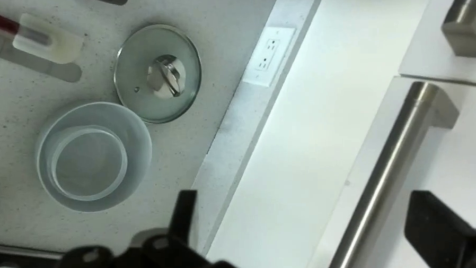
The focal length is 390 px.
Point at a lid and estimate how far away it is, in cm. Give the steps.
Location: (157, 71)
Edges: (123, 45), (193, 100)
Size in pixels = √((193 - 123)² + (100 - 45)²) = 89 px
Actual size ≈ 16.7 cm
Distance from the camera = focal length · actual size / size in pixels = 390 · 16.7 / 89 = 73.2 cm
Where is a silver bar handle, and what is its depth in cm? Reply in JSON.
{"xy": [430, 111], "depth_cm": 19.3}
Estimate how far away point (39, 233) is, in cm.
64.3
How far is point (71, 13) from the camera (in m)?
0.579
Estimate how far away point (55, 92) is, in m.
0.597
